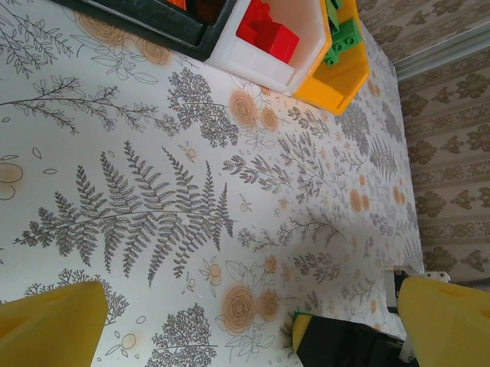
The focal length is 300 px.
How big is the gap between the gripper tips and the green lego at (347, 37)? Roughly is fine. Close to 0.38m.
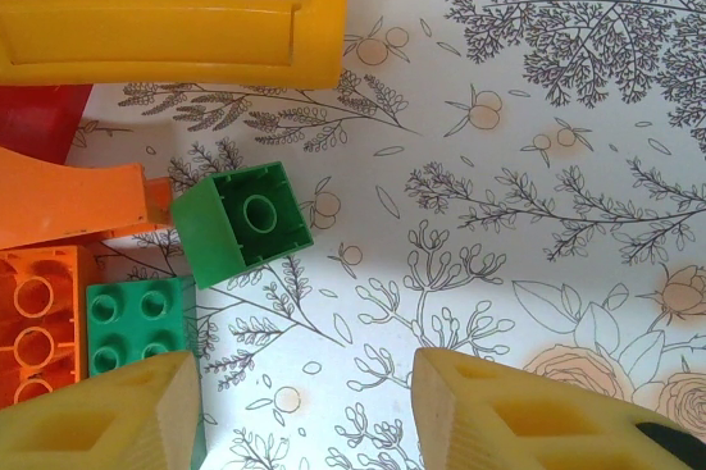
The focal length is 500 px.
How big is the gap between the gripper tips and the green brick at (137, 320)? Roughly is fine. Close to 0.09m.
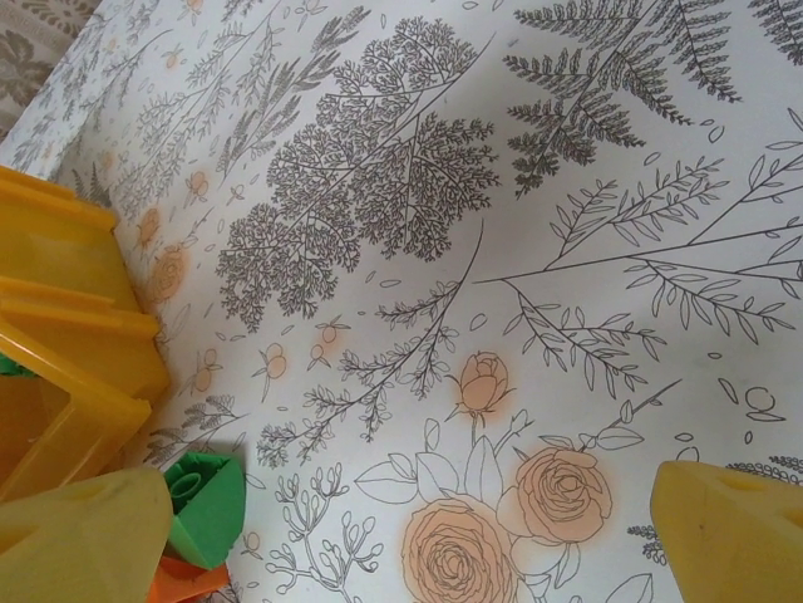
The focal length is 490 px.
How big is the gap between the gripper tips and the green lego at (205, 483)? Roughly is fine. Close to 0.14m.
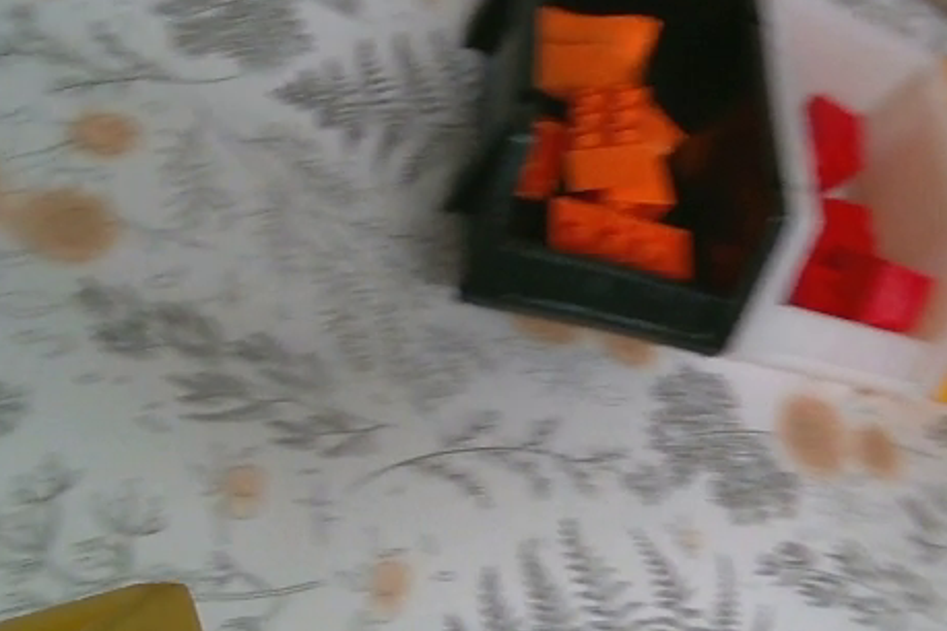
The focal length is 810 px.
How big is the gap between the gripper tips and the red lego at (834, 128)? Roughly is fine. Close to 0.39m.
